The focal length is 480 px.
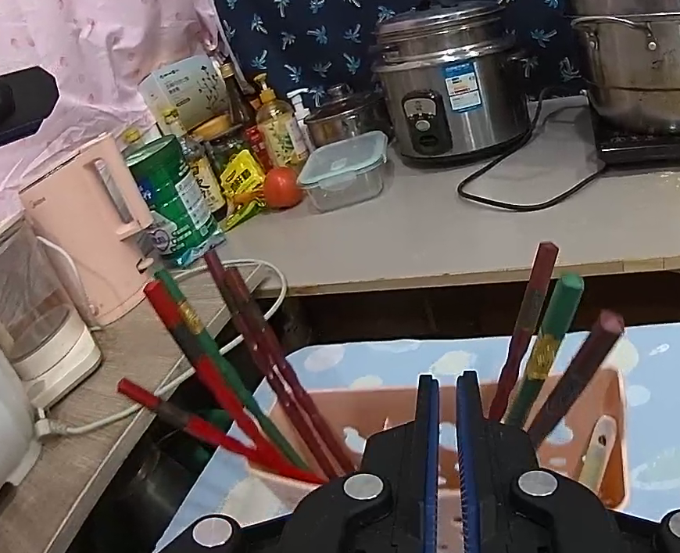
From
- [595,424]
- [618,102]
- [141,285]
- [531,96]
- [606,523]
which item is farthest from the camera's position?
[531,96]

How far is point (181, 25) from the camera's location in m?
1.009

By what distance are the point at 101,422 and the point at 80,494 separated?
0.090 m

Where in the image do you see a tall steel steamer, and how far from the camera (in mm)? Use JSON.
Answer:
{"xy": [657, 12], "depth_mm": 434}

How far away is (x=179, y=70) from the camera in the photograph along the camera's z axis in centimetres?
103.9

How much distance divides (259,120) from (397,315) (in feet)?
1.957

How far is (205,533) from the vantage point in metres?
0.068

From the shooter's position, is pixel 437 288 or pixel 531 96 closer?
pixel 437 288

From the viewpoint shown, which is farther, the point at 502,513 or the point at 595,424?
the point at 595,424

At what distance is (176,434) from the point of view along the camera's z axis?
650 millimetres

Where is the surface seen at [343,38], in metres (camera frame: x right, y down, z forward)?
(-0.012, -0.546, 1.030)

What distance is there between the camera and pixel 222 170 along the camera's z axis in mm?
975

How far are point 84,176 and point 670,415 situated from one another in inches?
29.40

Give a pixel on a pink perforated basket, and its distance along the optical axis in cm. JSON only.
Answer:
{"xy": [610, 450], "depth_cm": 20.6}

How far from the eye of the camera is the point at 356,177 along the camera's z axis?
0.751 metres

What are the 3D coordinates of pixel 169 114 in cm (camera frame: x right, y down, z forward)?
(-35.0, -31.1, 88.3)

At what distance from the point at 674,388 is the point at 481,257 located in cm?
26.4

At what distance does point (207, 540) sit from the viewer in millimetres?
67

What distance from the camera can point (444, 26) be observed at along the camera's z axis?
2.188 feet
